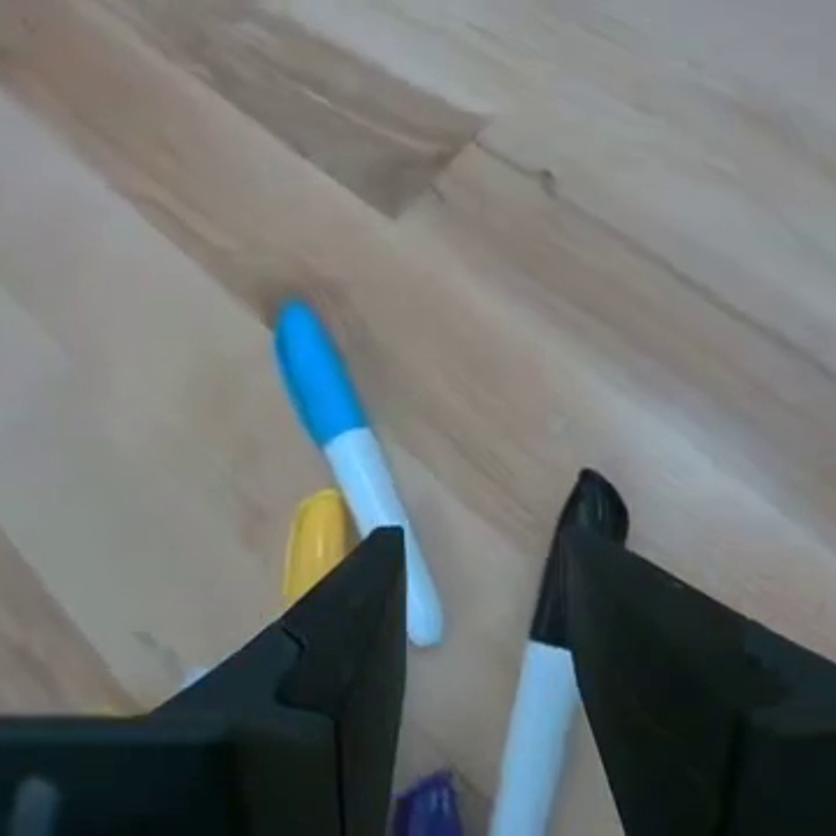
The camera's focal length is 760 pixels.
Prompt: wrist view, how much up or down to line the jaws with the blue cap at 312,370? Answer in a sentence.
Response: Seen from the wrist camera, the blue cap at 312,370 sits off the gripper axis vertically, at 0.3 centimeters up.

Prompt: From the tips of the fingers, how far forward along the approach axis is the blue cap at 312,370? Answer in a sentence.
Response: The approach-axis offset between the TCP and the blue cap at 312,370 is 7.9 centimeters.

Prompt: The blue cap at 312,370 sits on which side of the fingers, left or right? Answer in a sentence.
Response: The lateral correction needed for the blue cap at 312,370 is to the left.

